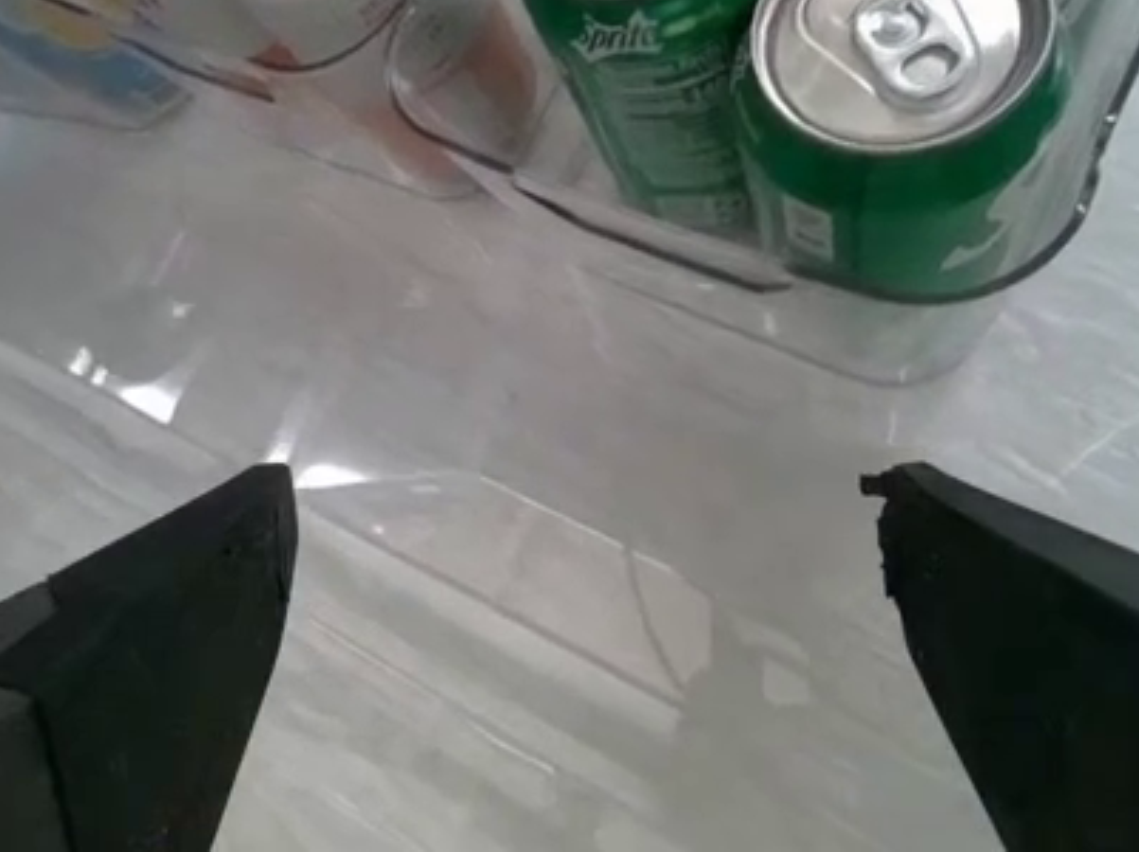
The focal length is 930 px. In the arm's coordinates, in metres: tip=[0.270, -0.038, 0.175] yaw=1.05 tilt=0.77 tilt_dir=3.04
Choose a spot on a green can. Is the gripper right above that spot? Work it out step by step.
Green can: at (898, 83)
Where the gripper would land: (779, 599)
Error right in the image: about 0.044 m
Error up in the image: about 0.086 m
Image right, in the arm's axes = (cos(yaw), sin(yaw)) = (cos(1.05), sin(1.05)) = (0.498, 0.867)
Image up, in the arm's axes = (-sin(yaw), cos(yaw)) = (-0.867, 0.498)
Move = error right * image right + error up * image up = 0.044 * (0.498, 0.867) + 0.086 * (-0.867, 0.498) = (-0.053, 0.081) m
Target = tip + move = (0.270, -0.038) + (-0.053, 0.081) = (0.217, 0.043) m
Length of the move = sqrt((-0.053)^2 + 0.081^2) = 0.097 m
Lined up (within 0.02 m)? 0.097 >= 0.02, so no
